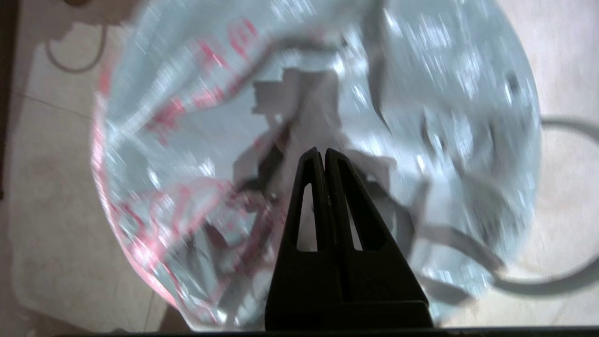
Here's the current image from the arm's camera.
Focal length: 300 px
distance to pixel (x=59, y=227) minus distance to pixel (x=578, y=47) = 13.7 cm
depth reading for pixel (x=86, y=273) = 52.0 cm
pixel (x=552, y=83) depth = 38.3 cm
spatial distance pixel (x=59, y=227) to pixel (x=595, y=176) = 81.6 cm
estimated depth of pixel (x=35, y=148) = 48.9 cm
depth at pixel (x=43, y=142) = 48.5 cm
